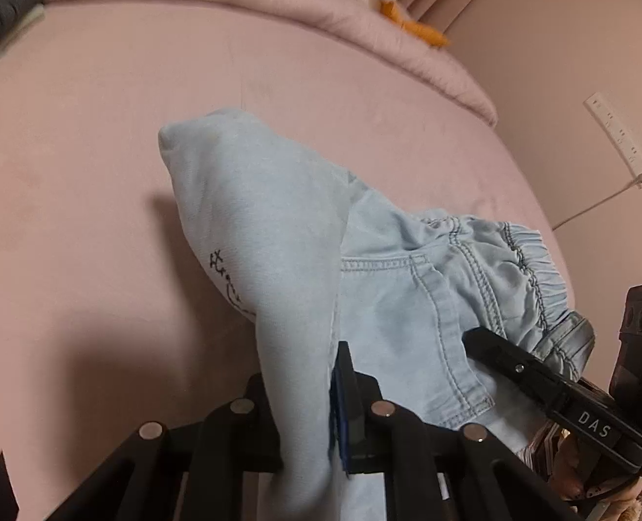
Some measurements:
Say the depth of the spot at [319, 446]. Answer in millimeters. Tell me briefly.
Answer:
About 74 mm from the camera.
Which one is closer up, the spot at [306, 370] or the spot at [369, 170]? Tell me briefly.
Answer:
Looks like the spot at [306, 370].
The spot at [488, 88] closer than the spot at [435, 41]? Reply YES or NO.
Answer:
NO
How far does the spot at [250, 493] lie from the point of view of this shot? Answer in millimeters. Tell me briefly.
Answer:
About 110 mm.
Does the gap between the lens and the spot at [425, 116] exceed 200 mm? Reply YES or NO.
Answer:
YES
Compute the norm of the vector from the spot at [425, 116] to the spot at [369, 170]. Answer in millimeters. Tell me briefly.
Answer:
Looks like 293 mm.
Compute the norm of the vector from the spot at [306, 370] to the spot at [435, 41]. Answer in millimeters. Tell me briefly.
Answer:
Roughly 995 mm.
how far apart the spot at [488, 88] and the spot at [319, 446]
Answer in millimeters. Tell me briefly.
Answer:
Estimated: 1581 mm.
